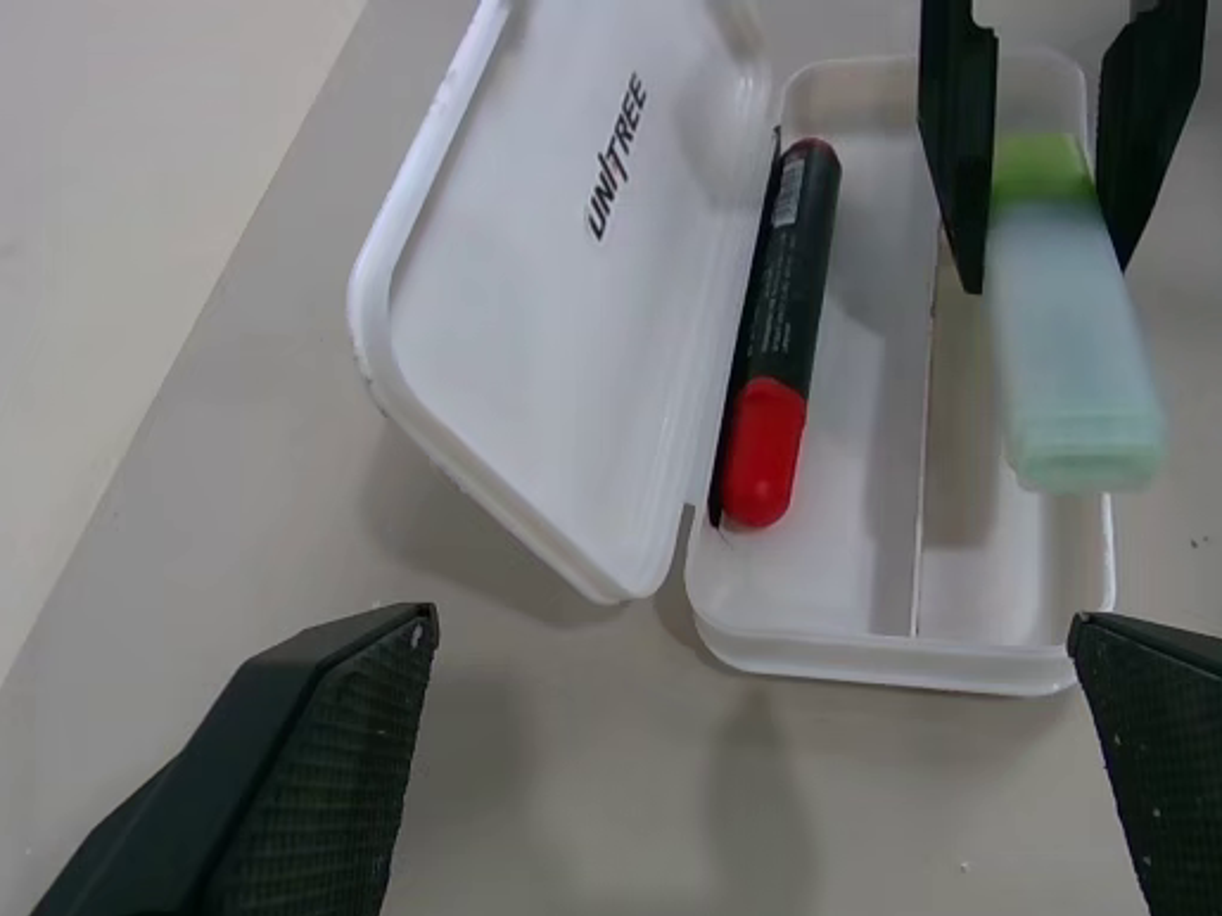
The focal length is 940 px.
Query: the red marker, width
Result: To grasp the red marker, the gripper must open about 1.6 centimetres.
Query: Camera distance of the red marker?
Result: From the viewpoint of this photo, the red marker is 21.9 centimetres away.
